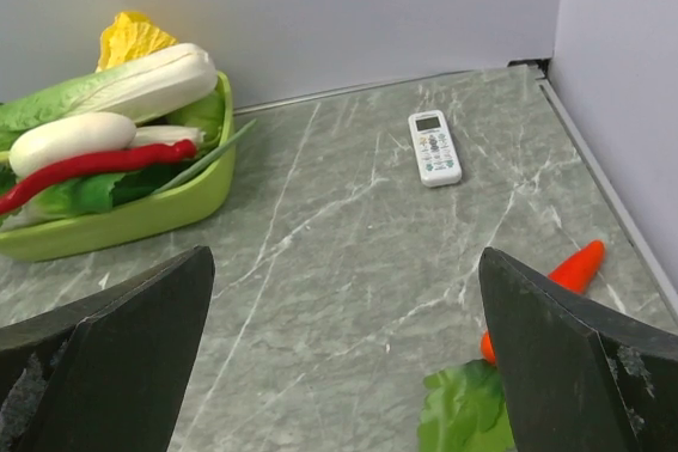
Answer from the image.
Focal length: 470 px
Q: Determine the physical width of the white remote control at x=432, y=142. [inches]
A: 1.9 in
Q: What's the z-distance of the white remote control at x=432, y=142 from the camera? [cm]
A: 62.3 cm
